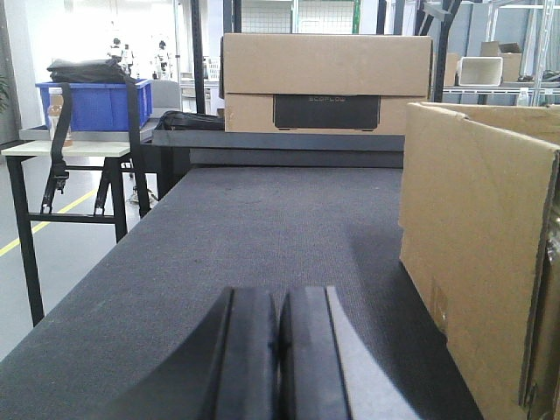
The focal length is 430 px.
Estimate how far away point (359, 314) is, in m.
0.424
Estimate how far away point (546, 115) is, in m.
0.481
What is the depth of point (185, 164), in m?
1.394
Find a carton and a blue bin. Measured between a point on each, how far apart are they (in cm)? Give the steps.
Carton: at (289, 82), depth: about 97.3 cm
Blue bin: at (100, 105), depth: about 149.6 cm
Difference across the image: about 63.2 cm
Depth difference = 149.6 - 97.3 = 52.3 cm
Straight-line distance = sqrt(difference across the image^2 + depth difference^2) = sqrt(63.2^2 + 52.3^2) = 82.0 cm
